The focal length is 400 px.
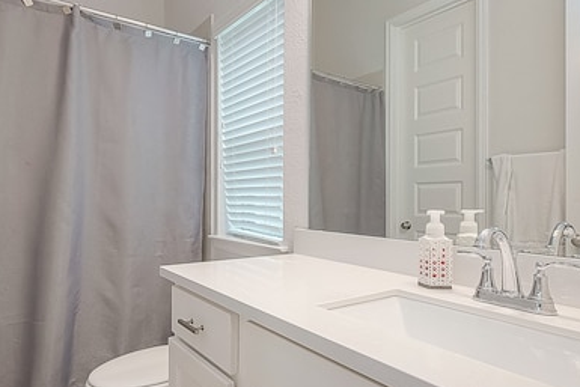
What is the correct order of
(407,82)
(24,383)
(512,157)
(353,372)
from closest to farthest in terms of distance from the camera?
(353,372)
(512,157)
(407,82)
(24,383)

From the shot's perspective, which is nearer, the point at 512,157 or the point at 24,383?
the point at 512,157

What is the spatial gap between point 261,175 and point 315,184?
14.6 inches

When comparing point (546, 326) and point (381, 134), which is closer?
point (546, 326)

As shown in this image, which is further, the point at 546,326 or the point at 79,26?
the point at 79,26

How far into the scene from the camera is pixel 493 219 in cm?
97

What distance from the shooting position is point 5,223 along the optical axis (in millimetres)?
1470

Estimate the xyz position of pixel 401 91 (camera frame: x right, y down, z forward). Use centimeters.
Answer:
(32, -29, 118)

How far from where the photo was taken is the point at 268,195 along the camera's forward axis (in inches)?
65.8

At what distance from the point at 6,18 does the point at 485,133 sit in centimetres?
175

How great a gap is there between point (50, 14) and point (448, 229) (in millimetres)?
1731

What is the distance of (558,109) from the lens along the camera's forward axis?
0.87m

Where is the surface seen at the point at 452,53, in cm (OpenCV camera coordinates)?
(41, -35, 105)

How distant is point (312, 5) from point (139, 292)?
143cm

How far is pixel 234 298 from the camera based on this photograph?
82 centimetres

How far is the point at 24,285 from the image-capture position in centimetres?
151

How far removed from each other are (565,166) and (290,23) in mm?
1055

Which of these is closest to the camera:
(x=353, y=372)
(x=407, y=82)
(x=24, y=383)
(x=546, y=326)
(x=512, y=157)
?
(x=353, y=372)

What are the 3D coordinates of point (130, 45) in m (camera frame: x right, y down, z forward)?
(-0.75, -0.69, 1.81)

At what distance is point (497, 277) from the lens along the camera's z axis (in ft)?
3.06

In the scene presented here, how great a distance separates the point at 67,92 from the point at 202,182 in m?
0.73

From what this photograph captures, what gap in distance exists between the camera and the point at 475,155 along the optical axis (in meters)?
1.01

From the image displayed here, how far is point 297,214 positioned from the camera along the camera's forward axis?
1.49 meters
